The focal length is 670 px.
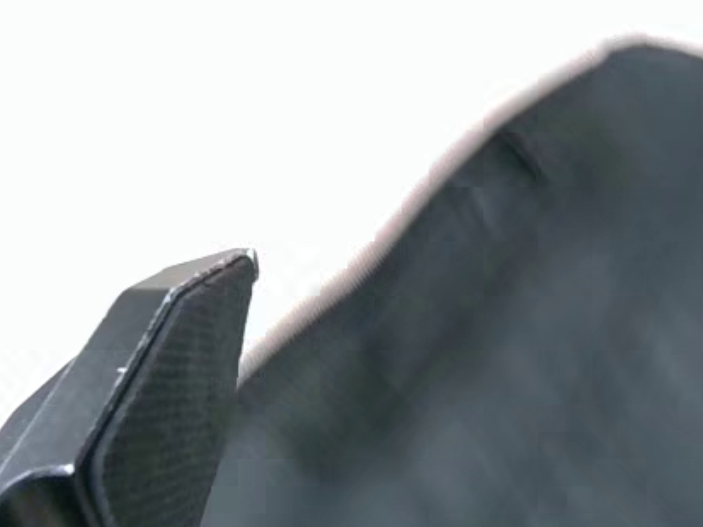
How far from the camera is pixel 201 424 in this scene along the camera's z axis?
0.277 feet

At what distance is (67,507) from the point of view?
0.204ft

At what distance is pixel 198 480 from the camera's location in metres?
0.084

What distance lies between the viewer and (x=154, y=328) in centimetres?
7.3

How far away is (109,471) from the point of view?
0.064 metres

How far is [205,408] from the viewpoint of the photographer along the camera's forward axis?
0.085m

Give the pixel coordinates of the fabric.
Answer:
[565, 366]

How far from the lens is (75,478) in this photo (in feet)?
0.201

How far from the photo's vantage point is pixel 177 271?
8.9 cm
